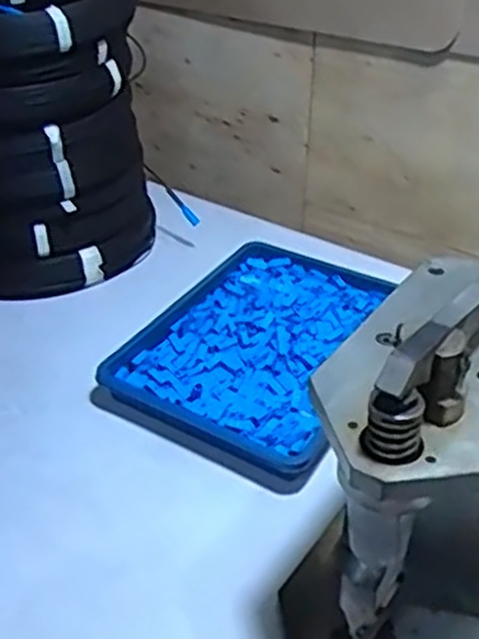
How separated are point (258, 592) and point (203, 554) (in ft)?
0.179

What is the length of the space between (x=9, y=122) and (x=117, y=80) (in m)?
0.142

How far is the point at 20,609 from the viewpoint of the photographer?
600 millimetres

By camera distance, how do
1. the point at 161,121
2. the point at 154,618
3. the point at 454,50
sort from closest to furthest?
1. the point at 154,618
2. the point at 454,50
3. the point at 161,121

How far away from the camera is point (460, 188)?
102.7 centimetres

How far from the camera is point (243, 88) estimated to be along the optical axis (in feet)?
3.758

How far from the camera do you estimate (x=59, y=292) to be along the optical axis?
94.8cm

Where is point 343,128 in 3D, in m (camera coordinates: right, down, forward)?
(0.145, -0.266, 1.086)

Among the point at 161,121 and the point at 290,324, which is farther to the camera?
the point at 161,121

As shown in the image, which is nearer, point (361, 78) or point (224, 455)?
point (224, 455)

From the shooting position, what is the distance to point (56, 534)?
65.9 cm

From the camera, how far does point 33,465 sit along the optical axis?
0.731m

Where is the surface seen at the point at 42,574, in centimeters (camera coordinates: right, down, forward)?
(-15.5, 20.0, 62.6)

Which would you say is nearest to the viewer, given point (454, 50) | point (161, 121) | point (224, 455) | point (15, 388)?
point (224, 455)

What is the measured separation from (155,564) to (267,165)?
2.434 ft

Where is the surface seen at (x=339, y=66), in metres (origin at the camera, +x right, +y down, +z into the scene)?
(0.134, -0.338, 1.036)

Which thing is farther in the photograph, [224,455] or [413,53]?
[413,53]

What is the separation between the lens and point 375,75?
1.017 meters

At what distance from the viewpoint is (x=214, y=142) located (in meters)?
1.242

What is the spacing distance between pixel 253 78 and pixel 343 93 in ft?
0.480

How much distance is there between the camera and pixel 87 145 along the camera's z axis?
881mm

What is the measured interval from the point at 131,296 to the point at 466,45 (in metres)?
0.503

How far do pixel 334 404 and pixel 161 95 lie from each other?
0.905 meters
